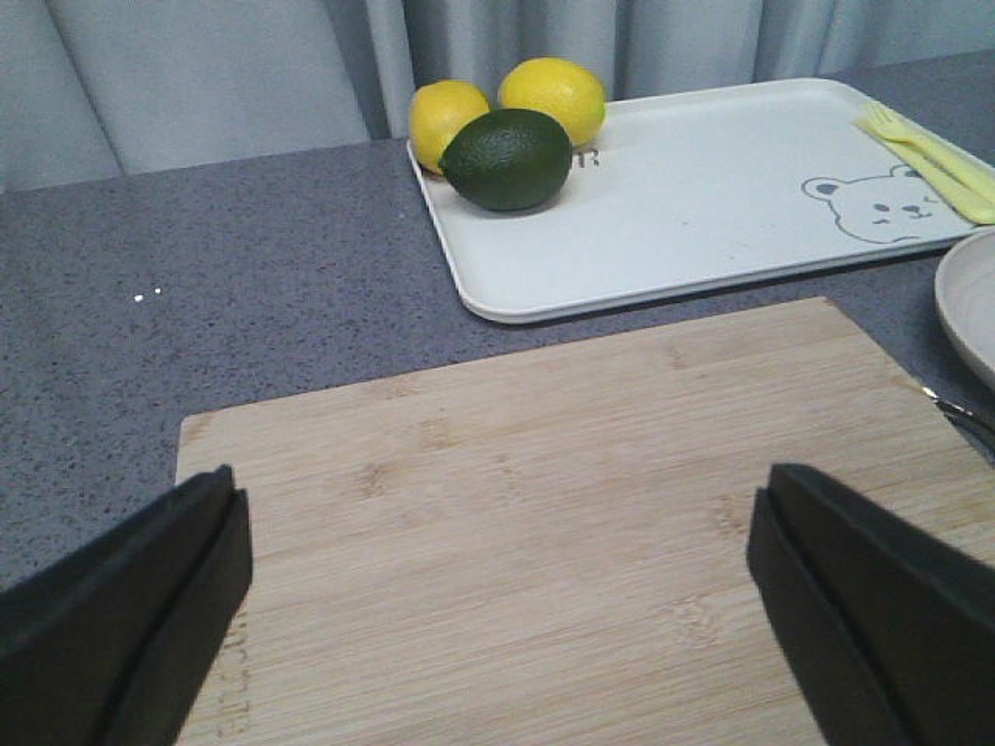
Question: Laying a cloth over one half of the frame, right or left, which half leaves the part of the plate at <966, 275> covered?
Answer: Right

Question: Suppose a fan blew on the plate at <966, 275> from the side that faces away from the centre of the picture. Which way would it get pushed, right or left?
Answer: Left

